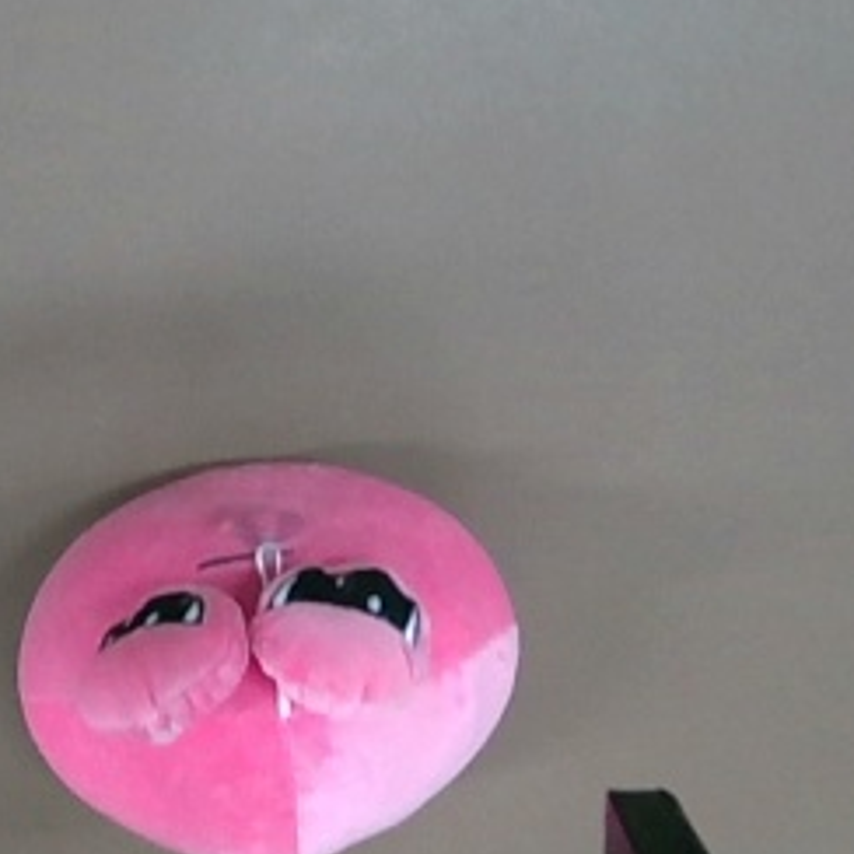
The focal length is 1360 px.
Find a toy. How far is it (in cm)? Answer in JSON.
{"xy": [271, 652], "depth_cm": 42.3}
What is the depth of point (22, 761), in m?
0.610
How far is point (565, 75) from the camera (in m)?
0.565
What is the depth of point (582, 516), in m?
0.594
